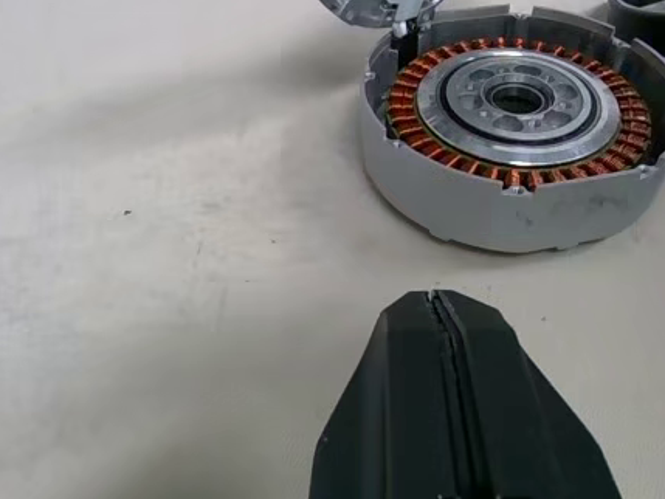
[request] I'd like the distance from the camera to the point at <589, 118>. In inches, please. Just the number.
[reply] 7
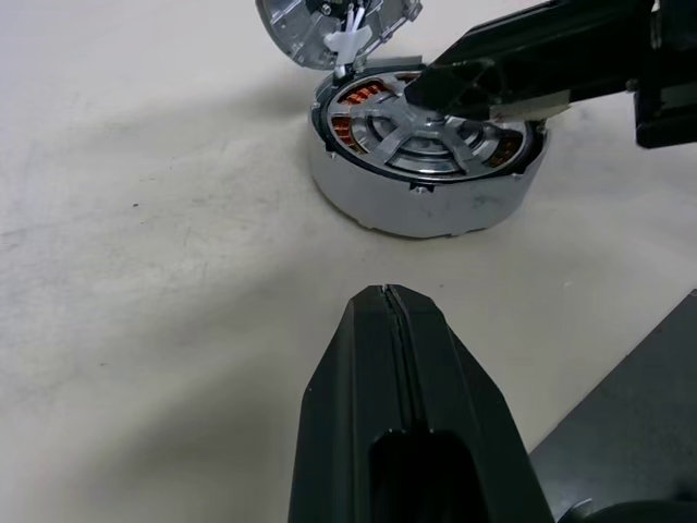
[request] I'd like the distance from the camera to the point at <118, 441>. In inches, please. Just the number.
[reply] 4
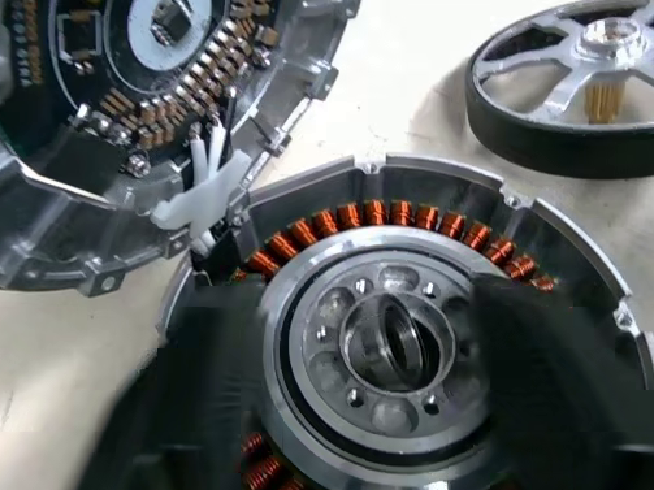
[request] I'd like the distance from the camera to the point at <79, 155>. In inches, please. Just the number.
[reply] 3
